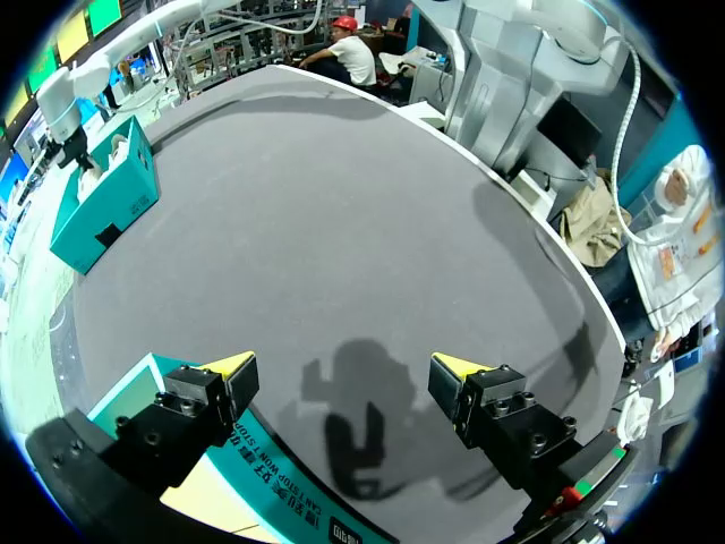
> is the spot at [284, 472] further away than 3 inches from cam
yes
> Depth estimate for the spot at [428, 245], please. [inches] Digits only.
14.1
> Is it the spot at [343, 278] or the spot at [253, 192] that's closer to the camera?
spot at [343, 278]
